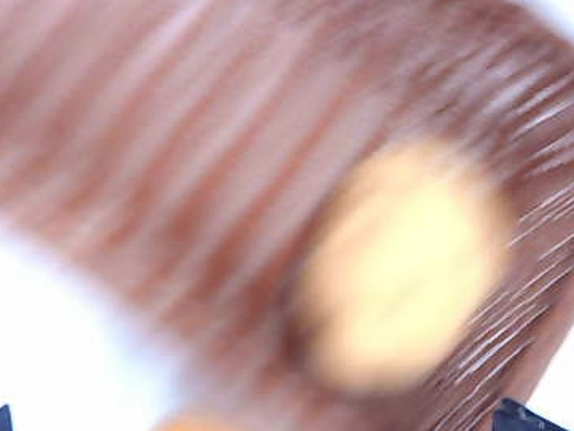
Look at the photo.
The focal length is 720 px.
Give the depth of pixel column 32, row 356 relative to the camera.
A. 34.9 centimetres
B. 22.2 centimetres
A

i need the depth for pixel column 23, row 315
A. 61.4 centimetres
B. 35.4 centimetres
B

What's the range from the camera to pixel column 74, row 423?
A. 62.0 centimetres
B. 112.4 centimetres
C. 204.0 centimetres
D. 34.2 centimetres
D

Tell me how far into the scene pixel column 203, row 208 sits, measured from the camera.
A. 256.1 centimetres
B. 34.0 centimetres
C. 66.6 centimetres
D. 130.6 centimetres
B

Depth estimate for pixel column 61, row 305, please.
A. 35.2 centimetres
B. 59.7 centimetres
A

